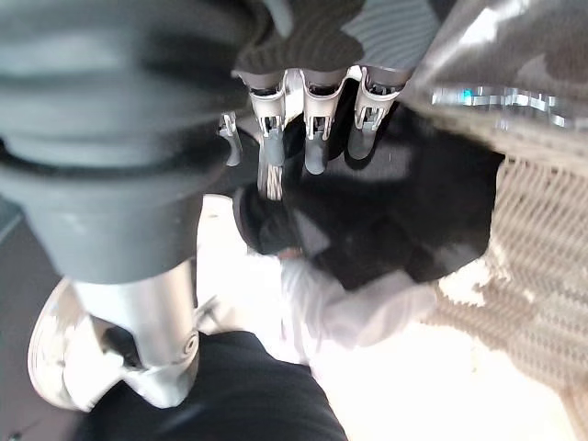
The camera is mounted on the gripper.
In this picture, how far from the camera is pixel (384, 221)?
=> approximately 17.9 centimetres
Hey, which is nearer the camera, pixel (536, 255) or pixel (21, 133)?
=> pixel (21, 133)
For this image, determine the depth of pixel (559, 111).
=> approximately 16.2 centimetres
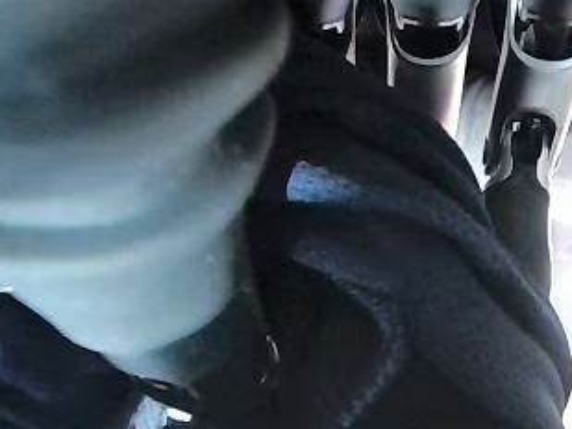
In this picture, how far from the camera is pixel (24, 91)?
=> approximately 4.4 centimetres
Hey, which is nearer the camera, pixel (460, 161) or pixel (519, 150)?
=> pixel (460, 161)
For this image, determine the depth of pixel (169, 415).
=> approximately 7.1 centimetres
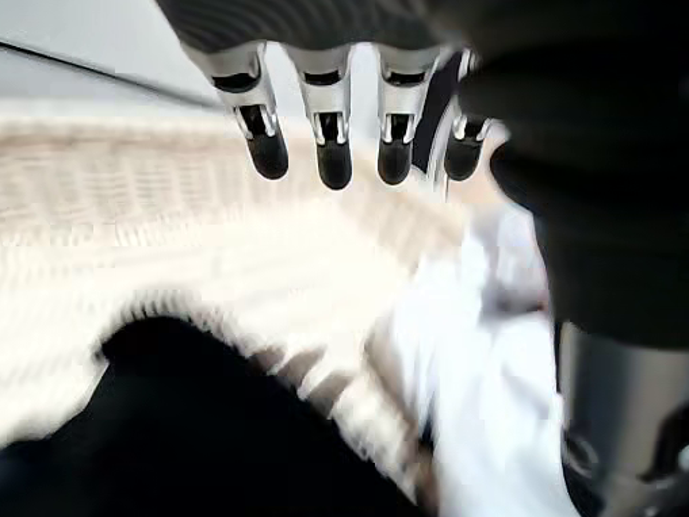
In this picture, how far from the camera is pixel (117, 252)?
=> approximately 24.2 centimetres
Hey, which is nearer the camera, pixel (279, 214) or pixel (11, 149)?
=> pixel (11, 149)
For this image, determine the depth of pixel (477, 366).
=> approximately 22.7 centimetres
